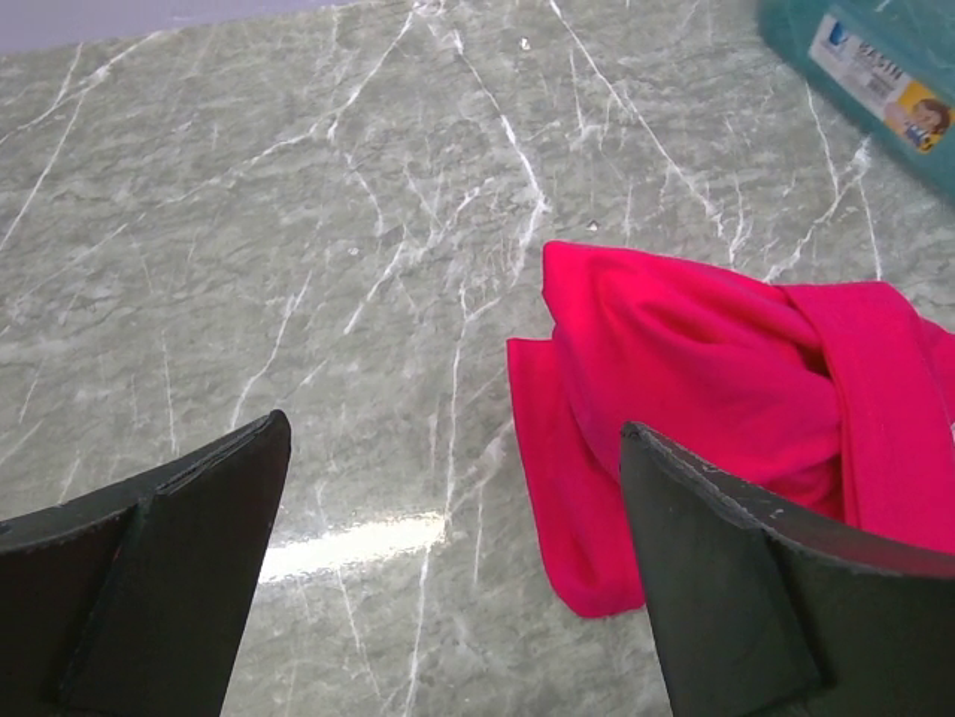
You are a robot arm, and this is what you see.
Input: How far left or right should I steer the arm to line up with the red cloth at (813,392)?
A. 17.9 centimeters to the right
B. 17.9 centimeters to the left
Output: A. 17.9 centimeters to the right
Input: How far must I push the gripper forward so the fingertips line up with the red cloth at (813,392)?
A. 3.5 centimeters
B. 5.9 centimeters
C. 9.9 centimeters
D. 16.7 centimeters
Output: C. 9.9 centimeters
